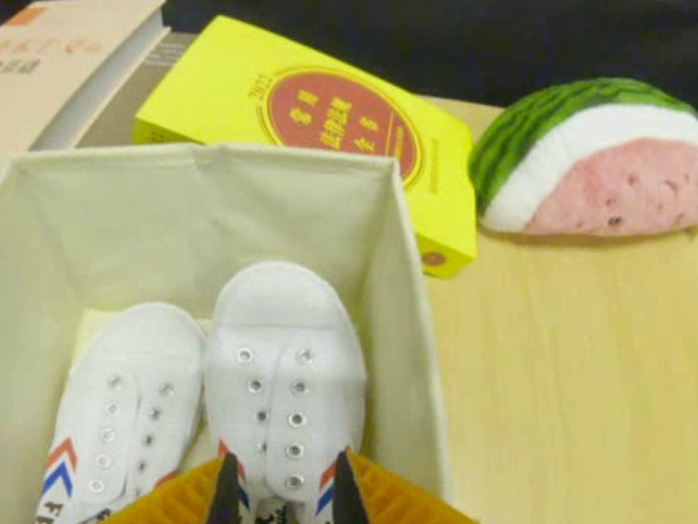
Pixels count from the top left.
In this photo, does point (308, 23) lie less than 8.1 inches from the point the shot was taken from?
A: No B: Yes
A
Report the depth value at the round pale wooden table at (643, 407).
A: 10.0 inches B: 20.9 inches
A
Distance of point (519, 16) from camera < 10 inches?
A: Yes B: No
B
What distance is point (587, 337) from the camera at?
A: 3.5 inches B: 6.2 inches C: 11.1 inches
C
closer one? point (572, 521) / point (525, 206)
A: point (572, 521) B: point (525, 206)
A
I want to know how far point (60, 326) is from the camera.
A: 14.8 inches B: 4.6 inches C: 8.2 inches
C
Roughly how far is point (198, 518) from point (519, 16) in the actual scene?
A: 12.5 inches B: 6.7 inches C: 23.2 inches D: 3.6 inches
C
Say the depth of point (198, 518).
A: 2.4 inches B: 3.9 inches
B
